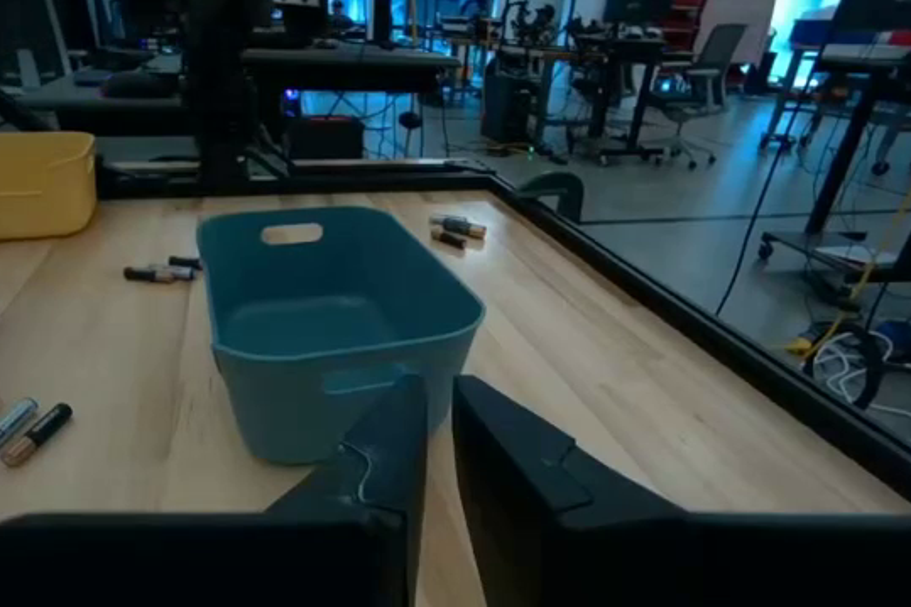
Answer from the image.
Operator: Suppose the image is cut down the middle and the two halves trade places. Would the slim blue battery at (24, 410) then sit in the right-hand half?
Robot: Yes.
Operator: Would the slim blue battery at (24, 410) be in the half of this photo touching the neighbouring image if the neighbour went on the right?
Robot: No.
